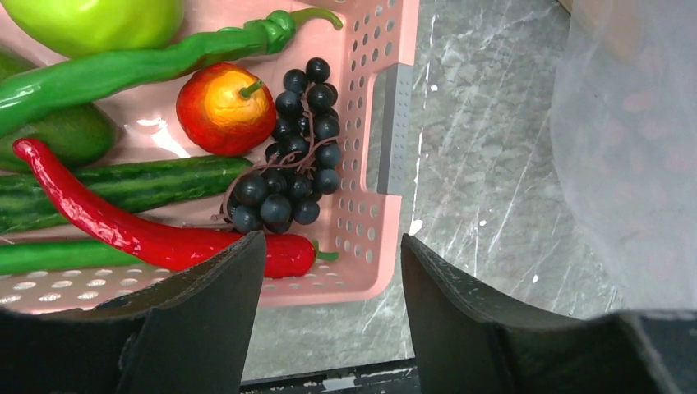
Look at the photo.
Q1. How far left or right of the fingertips is the red chili near (x=123, y=229)?
A1. 11.0 centimetres to the left

Q2. How far left or right of the fingertips is the pink basket near (x=362, y=205)?
A2. 1.5 centimetres to the right

Q3. How much reach is still needed along the approach axis to get level with the pink basket near (x=362, y=205)?
A3. About 7.0 centimetres

Q4. Does the TCP fall short of the red chili near (x=123, y=229) after 0.92 centimetres along its heading? True or false?
A4. True

